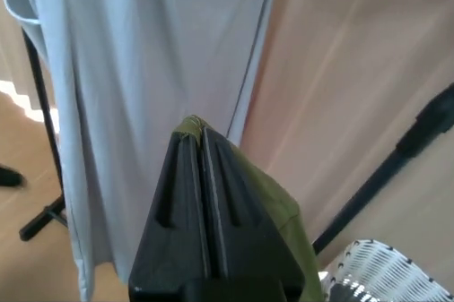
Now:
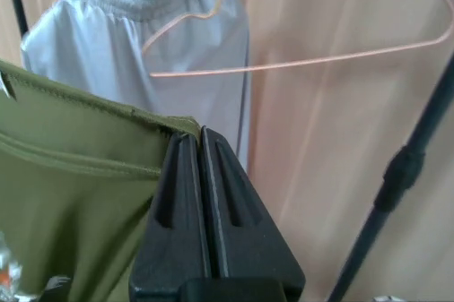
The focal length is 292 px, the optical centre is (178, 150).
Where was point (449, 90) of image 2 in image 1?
out of view
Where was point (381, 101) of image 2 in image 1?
[408, 43]
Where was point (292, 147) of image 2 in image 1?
[298, 88]
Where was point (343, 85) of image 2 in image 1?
[370, 20]
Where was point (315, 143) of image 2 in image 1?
[324, 86]
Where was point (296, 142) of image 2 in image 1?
[304, 84]
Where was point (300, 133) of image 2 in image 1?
[310, 74]
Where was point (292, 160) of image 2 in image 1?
[295, 103]
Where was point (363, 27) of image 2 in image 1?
out of view
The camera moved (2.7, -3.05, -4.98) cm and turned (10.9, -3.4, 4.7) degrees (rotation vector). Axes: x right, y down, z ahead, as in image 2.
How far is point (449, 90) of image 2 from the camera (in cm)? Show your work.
Match in image 1: out of view, so can't triangulate
Estimated depth ~ 27.3 cm
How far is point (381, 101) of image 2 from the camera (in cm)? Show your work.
Match in image 1: (408, 43)
Lens distortion: small
With the camera's turn undone = (408, 43) rotated by (-10.9, 3.4, -4.7) degrees = (416, 80)
Disparity in x = 416 - 381 = 35 px
Pixels from centre = 416 - 178 = 238 px
Depth = (focal length * move right - pixels from centre * move ahead) / disparity = (292 * 2.7 - 238 * (-4.98)) / 35 = (788.4 - (-1185.24)) / 35 = 1973.64 / 35 = 56.4 cm
